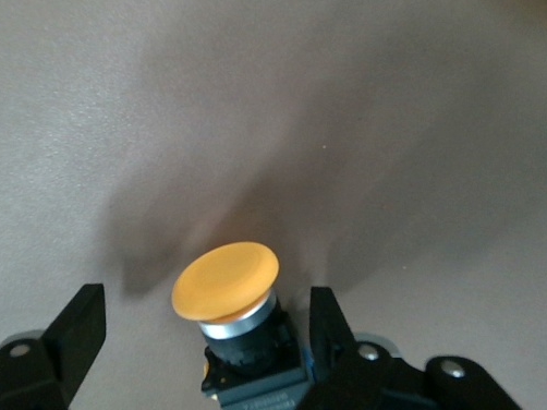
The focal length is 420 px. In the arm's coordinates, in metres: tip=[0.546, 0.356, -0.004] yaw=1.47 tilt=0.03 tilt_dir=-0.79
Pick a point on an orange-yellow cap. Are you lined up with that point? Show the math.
Orange-yellow cap: at (230, 278)
Spot straight below the gripper: (211, 303)
Error right in the image: about 0.008 m
Error up in the image: about 0.020 m
Image right, in the arm's axes = (cos(yaw), sin(yaw)) = (cos(1.47), sin(1.47)) = (0.101, 0.995)
Image up, in the arm's axes = (-sin(yaw), cos(yaw)) = (-0.995, 0.101)
Move = error right * image right + error up * image up = 0.008 * (0.101, 0.995) + 0.020 * (-0.995, 0.101) = (-0.019, 0.010) m
New position = tip + move = (0.546, 0.356) + (-0.019, 0.010) = (0.527, 0.366) m
Length of the move = sqrt((-0.019)^2 + 0.010^2) = 0.021 m
Lined up (within 0.02 m)? 0.021 >= 0.02, so no
